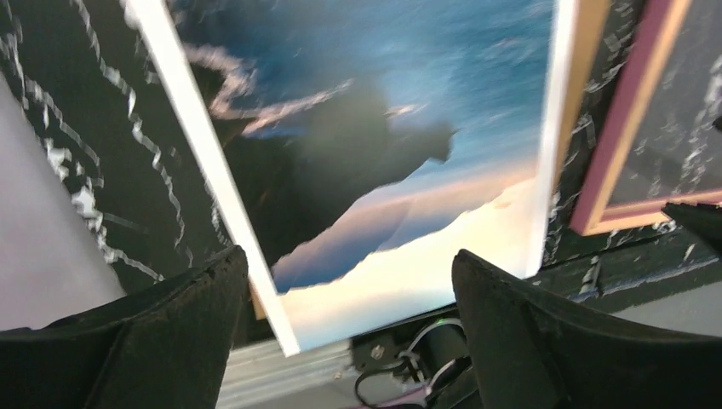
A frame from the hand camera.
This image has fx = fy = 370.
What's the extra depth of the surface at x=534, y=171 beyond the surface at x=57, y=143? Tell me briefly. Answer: 11.2 centimeters, approximately.
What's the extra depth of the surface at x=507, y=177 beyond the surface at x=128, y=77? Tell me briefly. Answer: 11.4 centimeters, approximately.
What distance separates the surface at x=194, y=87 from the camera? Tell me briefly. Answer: Estimated at 23.8 centimeters.
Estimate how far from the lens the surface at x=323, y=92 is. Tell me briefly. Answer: 25.9 centimeters from the camera.
